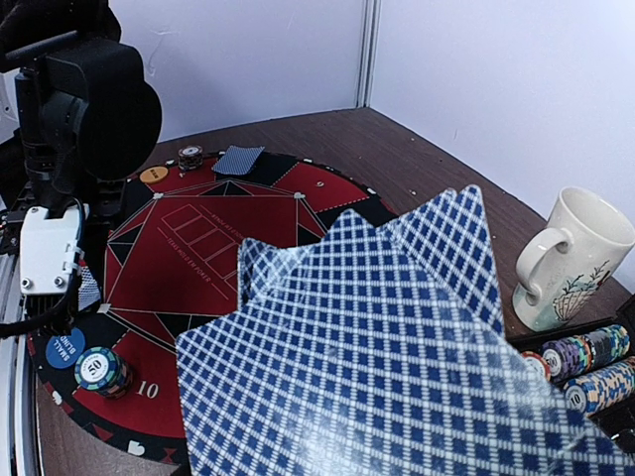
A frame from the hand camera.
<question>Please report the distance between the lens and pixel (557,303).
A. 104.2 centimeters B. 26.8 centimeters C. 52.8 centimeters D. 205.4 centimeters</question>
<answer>B. 26.8 centimeters</answer>
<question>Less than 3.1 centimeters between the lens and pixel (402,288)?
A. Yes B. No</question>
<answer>B. No</answer>
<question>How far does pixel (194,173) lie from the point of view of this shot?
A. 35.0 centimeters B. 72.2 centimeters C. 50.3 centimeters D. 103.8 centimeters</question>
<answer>C. 50.3 centimeters</answer>
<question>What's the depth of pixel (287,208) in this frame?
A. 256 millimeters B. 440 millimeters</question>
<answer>B. 440 millimeters</answer>
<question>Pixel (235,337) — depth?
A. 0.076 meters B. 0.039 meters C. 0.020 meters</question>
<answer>A. 0.076 meters</answer>
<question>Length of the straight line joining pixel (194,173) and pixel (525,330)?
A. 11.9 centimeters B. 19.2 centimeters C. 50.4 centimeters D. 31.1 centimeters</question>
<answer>C. 50.4 centimeters</answer>
